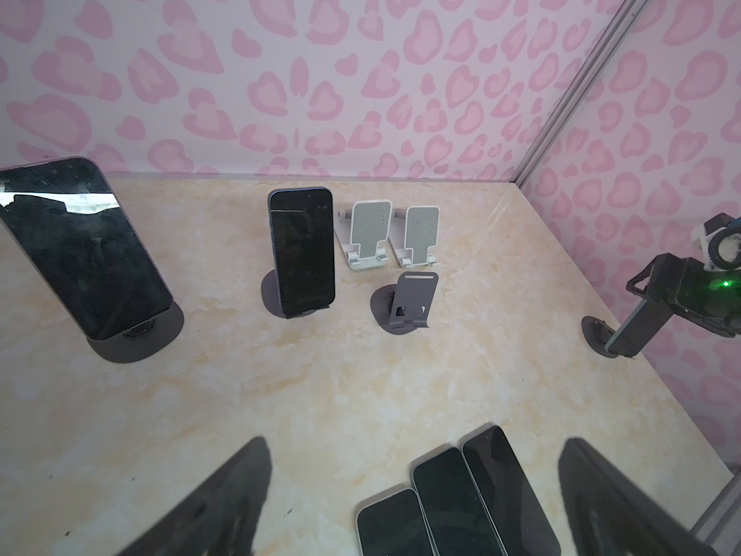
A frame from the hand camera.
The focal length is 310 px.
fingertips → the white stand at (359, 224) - 405 mm.
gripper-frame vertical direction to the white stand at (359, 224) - Down.
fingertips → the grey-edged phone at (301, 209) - 307 mm.
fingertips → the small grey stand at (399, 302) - 333 mm.
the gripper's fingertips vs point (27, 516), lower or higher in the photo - Higher.
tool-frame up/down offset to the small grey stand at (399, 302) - 131 mm down.
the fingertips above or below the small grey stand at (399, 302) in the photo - Below.
